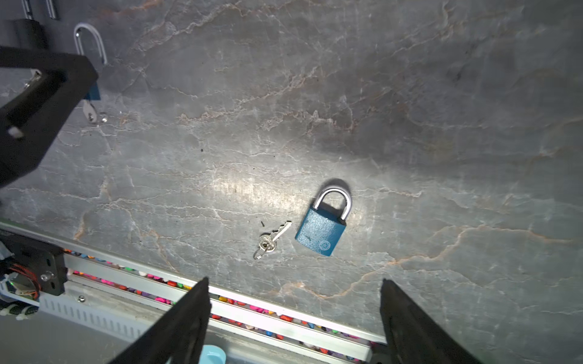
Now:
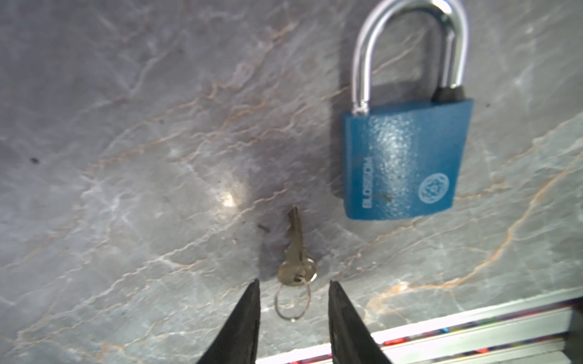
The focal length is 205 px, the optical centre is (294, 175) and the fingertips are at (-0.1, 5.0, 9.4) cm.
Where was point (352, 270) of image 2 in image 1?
[285, 264]
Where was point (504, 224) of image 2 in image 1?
[350, 280]
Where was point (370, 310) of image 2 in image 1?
[283, 289]
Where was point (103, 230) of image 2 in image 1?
[202, 185]
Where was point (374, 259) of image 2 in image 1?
[296, 264]
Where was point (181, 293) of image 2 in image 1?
[209, 229]
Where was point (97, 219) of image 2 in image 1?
[204, 180]
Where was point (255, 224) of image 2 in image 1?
[260, 220]
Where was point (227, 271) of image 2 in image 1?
[236, 231]
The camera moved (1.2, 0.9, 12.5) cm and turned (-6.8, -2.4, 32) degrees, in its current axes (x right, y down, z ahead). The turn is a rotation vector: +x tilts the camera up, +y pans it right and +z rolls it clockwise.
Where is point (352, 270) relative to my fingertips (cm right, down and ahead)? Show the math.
Same point in image 1: (285, 264)
Lens distortion: small
Without the rotation = (285, 264) rotated by (6.8, 2.4, -32) degrees = (334, 227)
Parallax in y = 227 − 270 = -43 px
Pixels from centre = 227 − 175 = 52 px
Depth = (focal length × move down − pixels from centre × move ahead) / parallax = (205 × 0.9 − 52 × 12.5) / (-43) = (184.5 − 650) / (-43) = -465.5 / (-43) = 10.8 cm
Right of the camera ≈ 3.0 cm
Down from the camera ≈ 4.7 cm
Offset = (right, down, depth) − fingertips = (3.0, 4.7, 10.8) − (-0.1, 5.0, 9.4) = (3.1, -0.3, 1.4) cm
Between the fingers? maybe
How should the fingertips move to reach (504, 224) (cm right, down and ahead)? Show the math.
Same point in image 1: (350, 280)
Lens distortion: small
Without the rotation = (350, 280) rotated by (6.8, 2.4, -32) degrees = (396, 208)
Parallax in x = 396 − 504 = -108 px
Pixels from centre = 396 − 294 = 102 px
Depth = (focal length × move right − pixels from centre × move ahead) / parallax = (205 × 1.2 − 102 × 12.5) / (-108) = (246 − 1275) / (-108) = -1029 / (-108) = 9.5 cm
Right of the camera = (x − centre x) × depth / focal length = (504 − 294) × 9.5 / 205 = 9.7 cm
Down from the camera = (y − centre y) × depth / focal length = (224 − 175) × 9.5 / 205 = 2.3 cm
Offset = (right, down, depth) − fingertips = (9.7, 2.3, 9.5) − (-0.1, 5.0, 9.4) = (9.8, -2.7, 0.1) cm
Between the fingers? no
